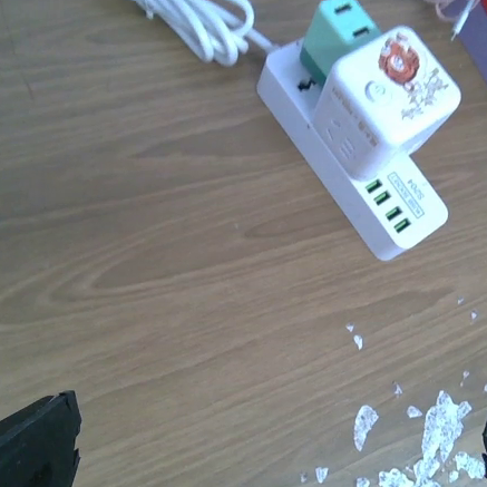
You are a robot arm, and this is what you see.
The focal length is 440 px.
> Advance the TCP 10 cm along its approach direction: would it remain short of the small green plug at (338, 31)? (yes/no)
yes
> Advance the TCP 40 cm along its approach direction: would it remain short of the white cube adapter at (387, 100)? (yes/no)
no
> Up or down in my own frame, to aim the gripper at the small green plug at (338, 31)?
up
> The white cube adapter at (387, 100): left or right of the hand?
right
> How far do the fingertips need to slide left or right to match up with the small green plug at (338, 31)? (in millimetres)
34 mm to the right
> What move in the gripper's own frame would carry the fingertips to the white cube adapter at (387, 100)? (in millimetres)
56 mm to the right, 51 mm up, 169 mm forward
